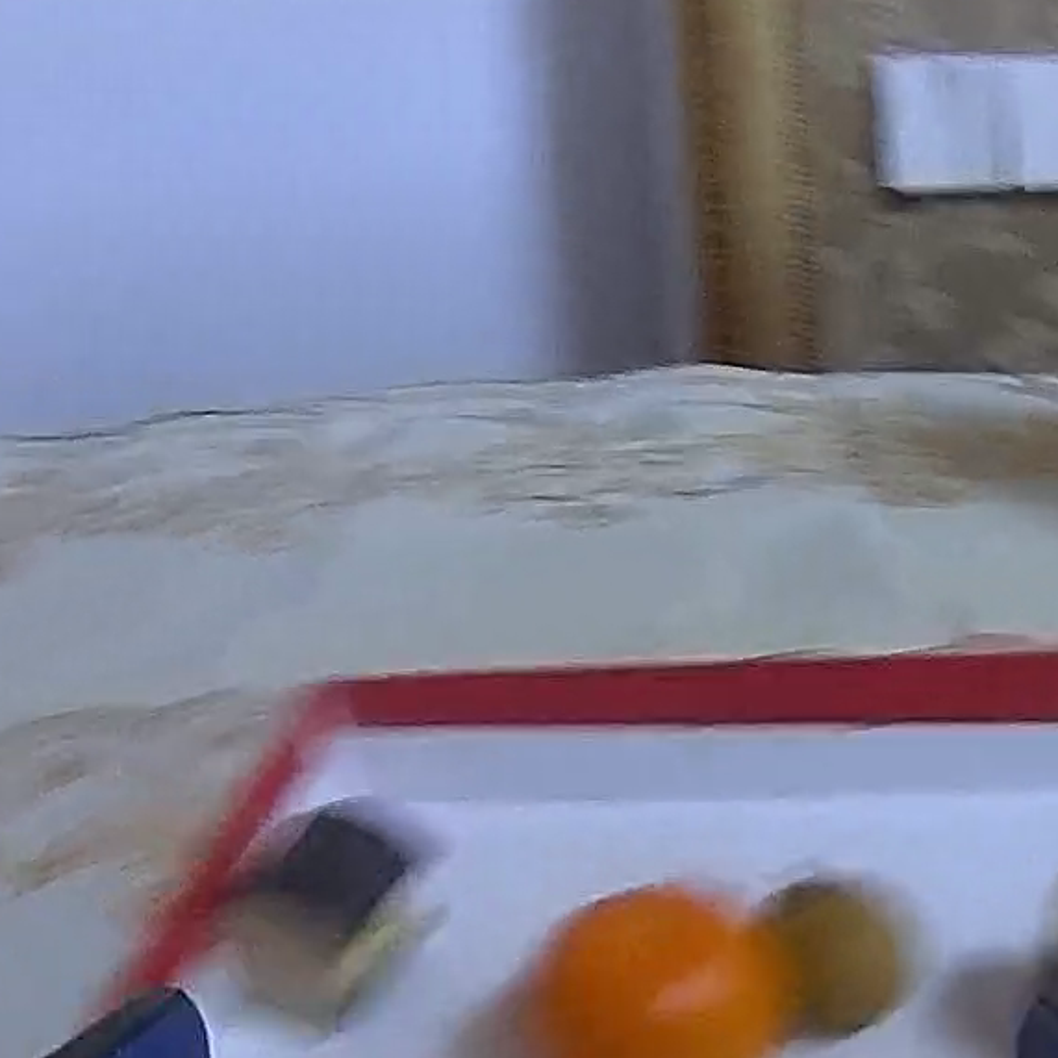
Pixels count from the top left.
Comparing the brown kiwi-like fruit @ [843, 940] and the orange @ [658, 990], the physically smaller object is the brown kiwi-like fruit.
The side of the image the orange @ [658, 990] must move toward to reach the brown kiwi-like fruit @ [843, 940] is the right.
